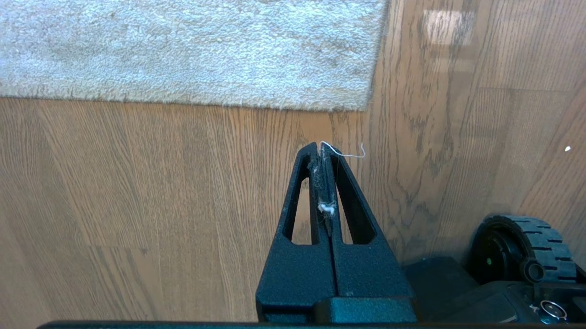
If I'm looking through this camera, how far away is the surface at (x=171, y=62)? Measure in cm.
39.9 centimeters
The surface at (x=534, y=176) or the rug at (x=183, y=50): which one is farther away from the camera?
The surface at (x=534, y=176)
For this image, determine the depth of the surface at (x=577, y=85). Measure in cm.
40.1 centimeters
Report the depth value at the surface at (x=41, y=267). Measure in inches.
23.8 inches
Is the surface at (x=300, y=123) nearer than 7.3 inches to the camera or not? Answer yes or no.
No
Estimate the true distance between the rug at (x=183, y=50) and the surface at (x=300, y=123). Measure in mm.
188 millimeters
